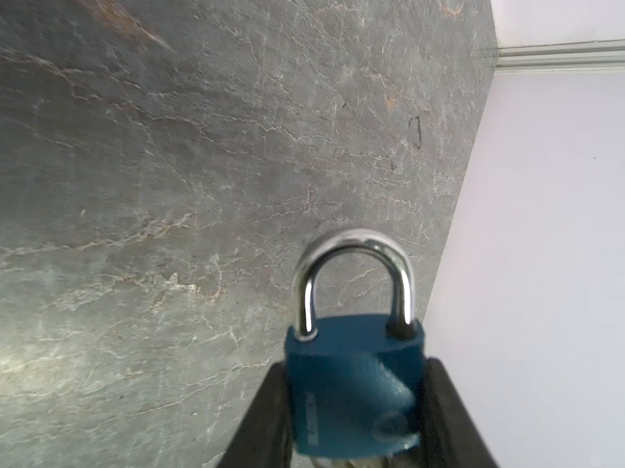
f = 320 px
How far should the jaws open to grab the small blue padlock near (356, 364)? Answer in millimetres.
36

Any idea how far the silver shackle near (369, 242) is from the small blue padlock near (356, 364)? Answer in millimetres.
28

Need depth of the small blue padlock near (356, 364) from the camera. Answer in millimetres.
79

